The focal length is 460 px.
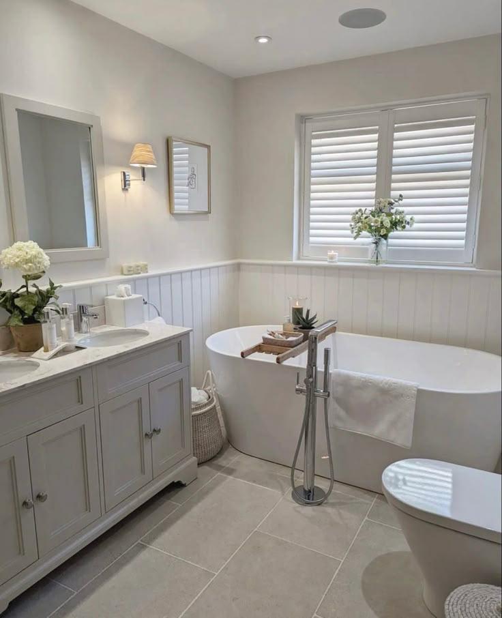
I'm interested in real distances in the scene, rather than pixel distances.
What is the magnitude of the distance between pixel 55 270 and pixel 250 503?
4.64 feet

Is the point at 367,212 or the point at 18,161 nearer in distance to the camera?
the point at 18,161

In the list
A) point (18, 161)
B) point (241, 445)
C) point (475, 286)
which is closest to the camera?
point (475, 286)

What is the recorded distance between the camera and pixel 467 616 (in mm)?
817

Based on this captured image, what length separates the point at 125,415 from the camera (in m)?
1.89

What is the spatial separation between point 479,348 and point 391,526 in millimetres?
970

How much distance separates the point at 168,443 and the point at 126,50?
1984 millimetres

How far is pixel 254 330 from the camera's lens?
306cm

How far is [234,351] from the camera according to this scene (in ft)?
9.64

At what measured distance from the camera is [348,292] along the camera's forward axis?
2908 mm

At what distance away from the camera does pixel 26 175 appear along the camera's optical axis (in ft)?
6.29

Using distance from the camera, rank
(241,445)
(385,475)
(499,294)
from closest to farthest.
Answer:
(499,294)
(385,475)
(241,445)

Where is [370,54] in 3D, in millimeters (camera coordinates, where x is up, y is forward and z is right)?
(1424, 2553, 671)

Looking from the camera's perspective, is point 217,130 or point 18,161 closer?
point 18,161

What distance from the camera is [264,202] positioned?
3219 millimetres

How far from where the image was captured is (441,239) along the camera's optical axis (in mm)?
1774

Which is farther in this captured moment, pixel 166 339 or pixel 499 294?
pixel 166 339

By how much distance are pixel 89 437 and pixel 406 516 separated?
115cm

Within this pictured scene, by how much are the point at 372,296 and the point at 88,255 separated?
64.9 inches

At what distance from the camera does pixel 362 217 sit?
2719 millimetres

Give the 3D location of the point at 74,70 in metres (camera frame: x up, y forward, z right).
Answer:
(1.09, 2.09, -0.81)

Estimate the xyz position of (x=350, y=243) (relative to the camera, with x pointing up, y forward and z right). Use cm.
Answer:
(42, 290, 64)

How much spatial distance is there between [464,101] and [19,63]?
1.71m
